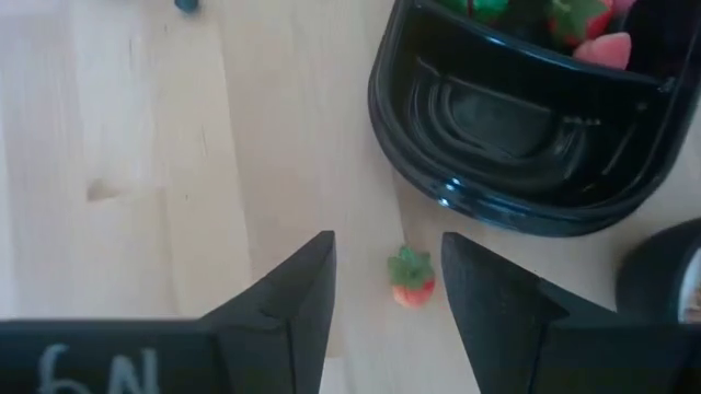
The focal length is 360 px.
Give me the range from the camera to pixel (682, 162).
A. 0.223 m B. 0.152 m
A. 0.223 m
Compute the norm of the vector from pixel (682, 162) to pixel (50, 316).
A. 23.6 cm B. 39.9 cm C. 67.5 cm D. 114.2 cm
B. 39.9 cm
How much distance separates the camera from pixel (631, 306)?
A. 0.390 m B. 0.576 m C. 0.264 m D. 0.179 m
D. 0.179 m
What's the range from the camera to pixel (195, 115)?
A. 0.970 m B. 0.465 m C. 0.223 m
C. 0.223 m
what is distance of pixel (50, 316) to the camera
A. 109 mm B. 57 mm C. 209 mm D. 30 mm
C. 209 mm
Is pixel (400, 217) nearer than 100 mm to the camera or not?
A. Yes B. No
B. No
